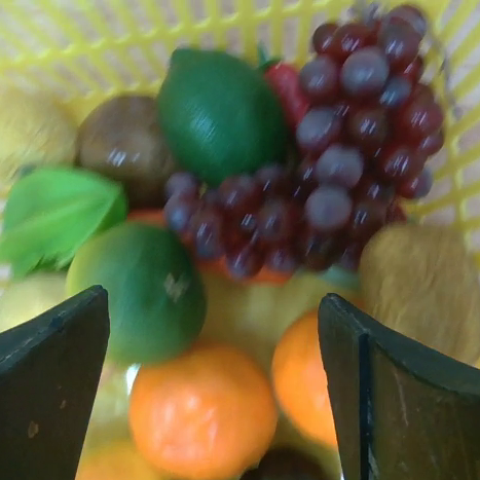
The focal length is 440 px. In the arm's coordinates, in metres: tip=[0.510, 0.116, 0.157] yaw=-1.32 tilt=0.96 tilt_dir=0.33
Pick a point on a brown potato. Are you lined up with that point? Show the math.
Brown potato: at (417, 269)
Where the gripper would land if lowered straight down: (246, 288)
Gap right in the picture ≈ 0.077 m
Gap up in the picture ≈ 0.009 m
Picture right, in the arm's axes = (cos(yaw), sin(yaw)) = (cos(-1.32), sin(-1.32)) = (0.248, -0.969)
Picture up, in the arm's axes = (-sin(yaw), cos(yaw)) = (0.969, 0.248)
Move = gap right * picture right + gap up * picture up = 0.077 * (0.248, -0.969) + 0.009 * (0.969, 0.248) = (0.028, -0.072) m
Target = tip + move = (0.510, 0.116) + (0.028, -0.072) = (0.538, 0.044) m
Length of the move = sqrt(0.028^2 + (-0.072)^2) = 0.077 m
Lined up (within 0.02 m)? 0.077 >= 0.02, so no
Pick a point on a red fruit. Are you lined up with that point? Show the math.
Red fruit: at (323, 35)
Where the gripper would land if lowered straight down: (246, 288)
Gap right in the picture ≈ 0.045 m
Gap up in the picture ≈ 0.126 m
Picture right, in the arm's axes = (cos(yaw), sin(yaw)) = (cos(-1.32), sin(-1.32)) = (0.248, -0.969)
Picture up, in the arm's axes = (-sin(yaw), cos(yaw)) = (0.969, 0.248)
Move = gap right * picture right + gap up * picture up = 0.045 * (0.248, -0.969) + 0.126 * (0.969, 0.248) = (0.133, -0.012) m
Target = tip + move = (0.510, 0.116) + (0.133, -0.012) = (0.643, 0.104) m
Length of the move = sqrt(0.133^2 + (-0.012)^2) = 0.134 m
Lined up (within 0.02 m)? 0.134 >= 0.02, so no
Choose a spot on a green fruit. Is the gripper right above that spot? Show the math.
Green fruit: at (136, 261)
Where the gripper would land if lowered straight down: (246, 288)
Gap right in the picture ≈ -0.042 m
Gap up in the picture ≈ 0.014 m
Picture right, in the arm's axes = (cos(yaw), sin(yaw)) = (cos(-1.32), sin(-1.32)) = (0.248, -0.969)
Picture up, in the arm's axes = (-sin(yaw), cos(yaw)) = (0.969, 0.248)
Move = gap right * picture right + gap up * picture up = -0.042 * (0.248, -0.969) + 0.014 * (0.969, 0.248) = (0.003, 0.044) m
Target = tip + move = (0.510, 0.116) + (0.003, 0.044) = (0.513, 0.160) m
Length of the move = sqrt(0.003^2 + 0.044^2) = 0.044 m
Lined up (within 0.02 m)? 0.044 >= 0.02, so no
